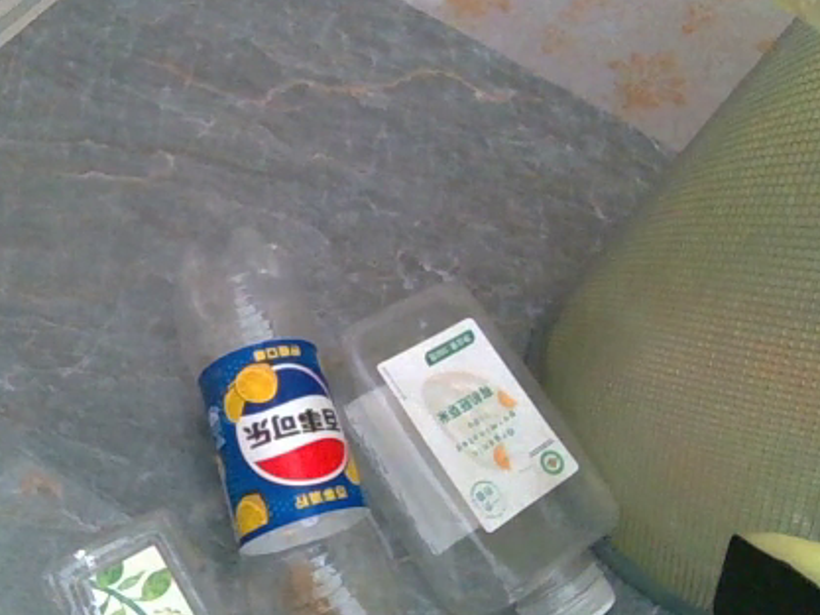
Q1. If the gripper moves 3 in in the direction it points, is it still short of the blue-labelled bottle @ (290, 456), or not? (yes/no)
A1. yes

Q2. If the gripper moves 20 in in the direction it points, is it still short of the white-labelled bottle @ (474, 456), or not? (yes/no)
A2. no

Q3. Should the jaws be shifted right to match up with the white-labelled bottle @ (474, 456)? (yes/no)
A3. yes

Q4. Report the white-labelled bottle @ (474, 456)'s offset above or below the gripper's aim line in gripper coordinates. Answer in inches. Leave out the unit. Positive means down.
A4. 5.6

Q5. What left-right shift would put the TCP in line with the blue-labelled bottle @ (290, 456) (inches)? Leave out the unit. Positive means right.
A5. -0.7

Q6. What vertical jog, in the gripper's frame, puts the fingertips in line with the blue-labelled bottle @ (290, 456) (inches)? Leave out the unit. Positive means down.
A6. 4.8

